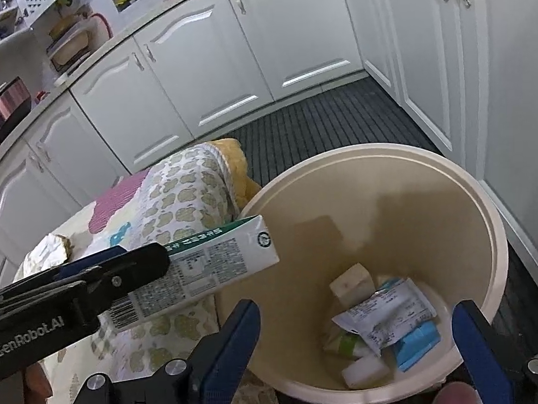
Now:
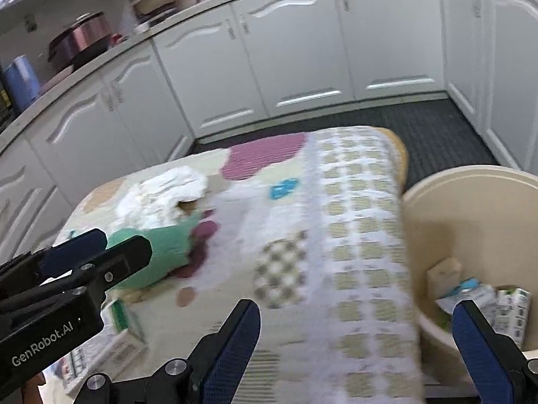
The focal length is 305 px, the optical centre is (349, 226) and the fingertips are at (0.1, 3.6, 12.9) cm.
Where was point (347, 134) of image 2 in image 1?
[177, 159]
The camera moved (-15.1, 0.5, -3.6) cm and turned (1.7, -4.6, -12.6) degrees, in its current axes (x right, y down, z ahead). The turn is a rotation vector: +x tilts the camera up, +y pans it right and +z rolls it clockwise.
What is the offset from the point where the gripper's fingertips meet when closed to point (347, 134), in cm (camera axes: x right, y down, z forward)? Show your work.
In image 1: (177, 159)
Lens distortion: too large to triangulate
Depth by eye ≈ 35.4 cm
Right of the camera ≈ -0.2 cm
Down from the camera ≈ -11.1 cm
Offset = (right, down, depth) − fingertips = (-0.2, -11.1, 35.4) − (0.1, 3.6, 12.9) = (-0.3, -14.7, 22.5) cm
Is that point where the fingertips would close? no
